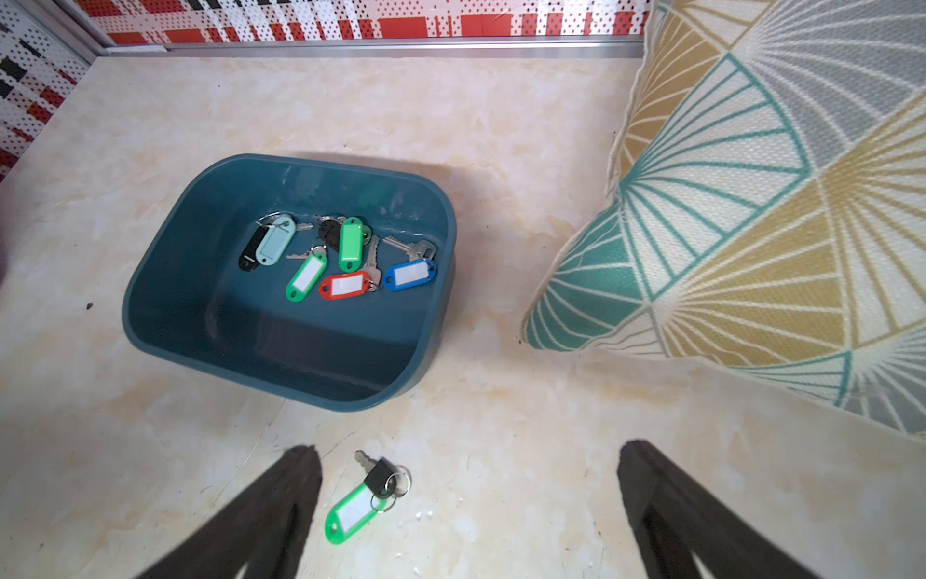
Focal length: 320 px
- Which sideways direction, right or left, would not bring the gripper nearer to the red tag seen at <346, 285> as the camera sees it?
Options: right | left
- right
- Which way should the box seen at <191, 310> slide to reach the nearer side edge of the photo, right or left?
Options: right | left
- left
